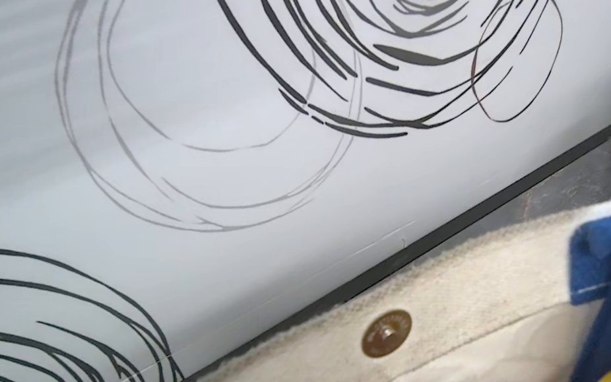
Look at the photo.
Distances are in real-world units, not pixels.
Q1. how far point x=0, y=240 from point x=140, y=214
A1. 7.6 cm

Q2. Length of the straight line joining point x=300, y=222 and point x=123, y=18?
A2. 18.1 cm

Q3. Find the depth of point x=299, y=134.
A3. 38.2 cm

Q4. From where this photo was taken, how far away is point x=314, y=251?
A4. 43.1 cm

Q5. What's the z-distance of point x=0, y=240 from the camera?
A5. 33.7 cm

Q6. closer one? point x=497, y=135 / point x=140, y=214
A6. point x=140, y=214

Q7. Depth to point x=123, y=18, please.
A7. 31.3 cm

